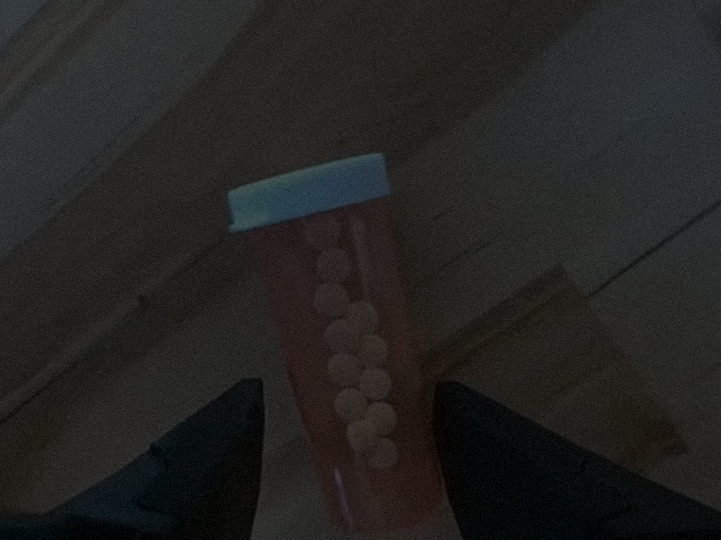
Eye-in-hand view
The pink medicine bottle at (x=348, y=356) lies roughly 2 centimetres from the fingertips.
